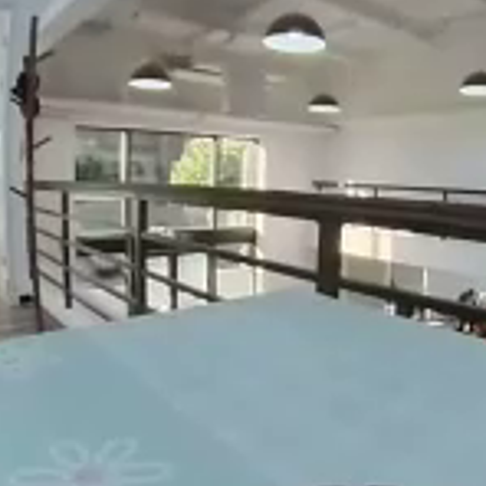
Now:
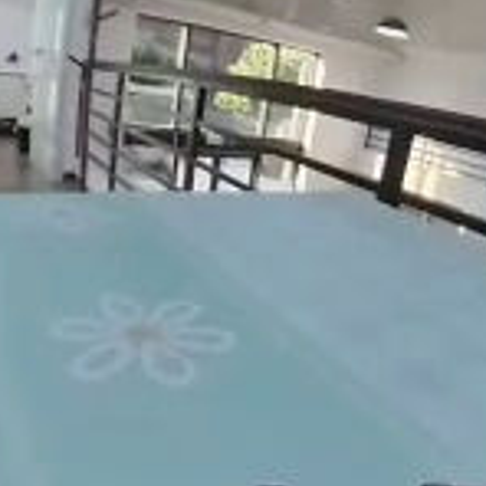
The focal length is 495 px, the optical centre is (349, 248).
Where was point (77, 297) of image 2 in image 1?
[30, 446]
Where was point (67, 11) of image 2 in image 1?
[4, 138]
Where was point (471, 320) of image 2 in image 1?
[396, 406]
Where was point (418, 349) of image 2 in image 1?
[343, 447]
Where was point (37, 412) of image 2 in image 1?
out of view
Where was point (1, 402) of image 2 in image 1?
out of view
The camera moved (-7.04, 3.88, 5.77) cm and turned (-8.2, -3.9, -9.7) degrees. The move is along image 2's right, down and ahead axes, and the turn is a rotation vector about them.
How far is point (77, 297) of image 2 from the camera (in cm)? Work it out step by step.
Same point in image 1: (30, 446)
Lens distortion: too large to triangulate
Estimated depth ≈ 45.2 cm
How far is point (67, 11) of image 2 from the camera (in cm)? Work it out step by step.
Same point in image 1: (4, 138)
Lens distortion: too large to triangulate
Estimated depth ≈ 336.9 cm
